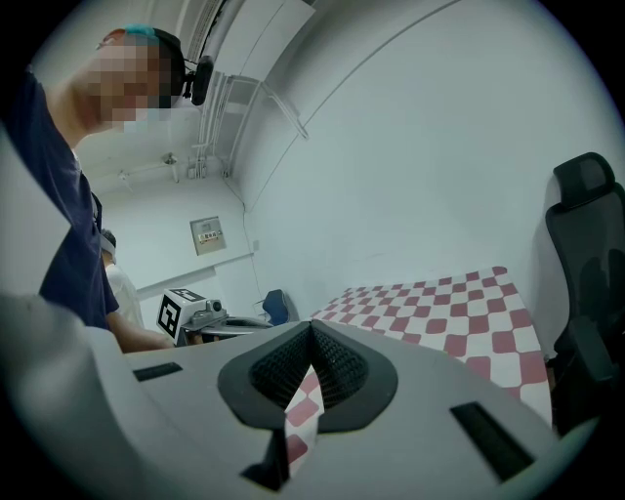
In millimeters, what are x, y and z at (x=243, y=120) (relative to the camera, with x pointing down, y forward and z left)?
(-1749, 1531, 944)

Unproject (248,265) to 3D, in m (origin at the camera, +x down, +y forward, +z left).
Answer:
(0.280, 2.340, 1.072)

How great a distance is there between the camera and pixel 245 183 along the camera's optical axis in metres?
2.20

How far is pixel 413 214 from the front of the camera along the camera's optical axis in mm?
690

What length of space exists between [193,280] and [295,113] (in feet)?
8.15

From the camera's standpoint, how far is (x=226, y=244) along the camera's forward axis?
2197mm

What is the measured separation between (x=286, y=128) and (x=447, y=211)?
150.5cm

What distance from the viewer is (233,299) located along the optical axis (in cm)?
209.6

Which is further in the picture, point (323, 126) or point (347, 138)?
point (323, 126)

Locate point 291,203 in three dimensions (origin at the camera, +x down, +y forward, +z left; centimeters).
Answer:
(-44.9, 143.4, 21.3)

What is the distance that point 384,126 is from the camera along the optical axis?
25.39 inches

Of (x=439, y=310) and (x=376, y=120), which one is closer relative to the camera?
(x=439, y=310)

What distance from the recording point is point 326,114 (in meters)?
0.87

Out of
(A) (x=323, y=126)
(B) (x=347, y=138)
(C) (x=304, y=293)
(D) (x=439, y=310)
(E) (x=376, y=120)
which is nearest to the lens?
(D) (x=439, y=310)

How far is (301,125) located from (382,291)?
145.8 centimetres

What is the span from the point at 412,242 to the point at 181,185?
10.707 ft

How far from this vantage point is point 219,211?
2.24 metres

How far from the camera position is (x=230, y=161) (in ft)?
7.19

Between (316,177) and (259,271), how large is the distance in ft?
6.01

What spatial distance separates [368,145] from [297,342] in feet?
3.33

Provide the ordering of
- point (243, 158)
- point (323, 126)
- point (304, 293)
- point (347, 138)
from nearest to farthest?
point (347, 138)
point (323, 126)
point (304, 293)
point (243, 158)

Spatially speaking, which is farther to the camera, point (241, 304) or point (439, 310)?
point (241, 304)

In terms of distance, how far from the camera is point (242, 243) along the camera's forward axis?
2.34 meters
